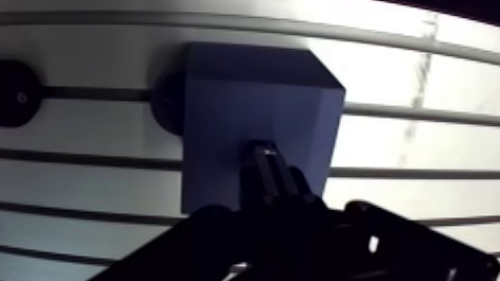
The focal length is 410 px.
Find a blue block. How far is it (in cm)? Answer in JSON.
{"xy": [265, 94], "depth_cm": 18.0}
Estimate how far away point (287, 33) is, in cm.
24.0
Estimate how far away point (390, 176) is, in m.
0.284
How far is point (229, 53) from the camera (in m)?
0.218
